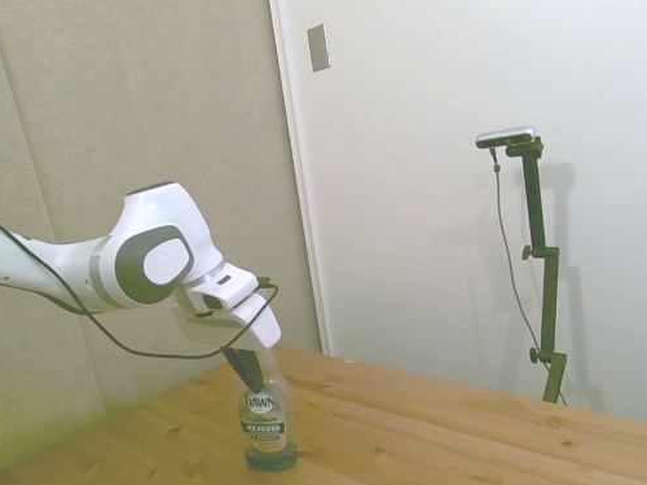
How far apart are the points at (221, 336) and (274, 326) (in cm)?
9.6
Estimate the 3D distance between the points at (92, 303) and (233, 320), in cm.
17.6
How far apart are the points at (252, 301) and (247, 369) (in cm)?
13.4
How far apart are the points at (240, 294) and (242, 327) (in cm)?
5.3
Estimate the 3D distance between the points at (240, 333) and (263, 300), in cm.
5.9
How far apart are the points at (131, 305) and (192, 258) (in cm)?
9.3
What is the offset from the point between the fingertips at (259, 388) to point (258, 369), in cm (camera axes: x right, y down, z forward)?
0.1, -3.4, -1.9
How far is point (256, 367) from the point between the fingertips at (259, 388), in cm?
4.2
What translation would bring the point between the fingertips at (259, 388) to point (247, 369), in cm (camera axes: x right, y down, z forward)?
-1.1, -3.7, -3.7
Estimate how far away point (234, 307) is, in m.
0.67
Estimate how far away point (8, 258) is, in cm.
57.5
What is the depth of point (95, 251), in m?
0.60
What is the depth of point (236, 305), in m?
0.68
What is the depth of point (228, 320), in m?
0.71
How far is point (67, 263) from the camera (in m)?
0.63
